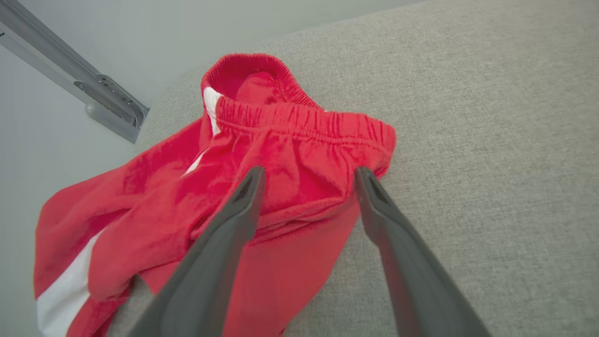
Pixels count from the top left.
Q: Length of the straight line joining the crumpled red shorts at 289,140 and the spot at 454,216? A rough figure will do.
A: 4 inches.
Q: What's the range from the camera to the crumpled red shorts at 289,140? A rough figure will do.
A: 6 inches.
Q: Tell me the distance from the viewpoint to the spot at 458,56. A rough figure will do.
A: 8 inches.
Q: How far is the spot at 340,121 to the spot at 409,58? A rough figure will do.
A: 5 inches.
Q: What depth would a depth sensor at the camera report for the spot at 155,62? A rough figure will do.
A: 23 inches.
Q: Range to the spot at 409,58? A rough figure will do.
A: 8 inches.
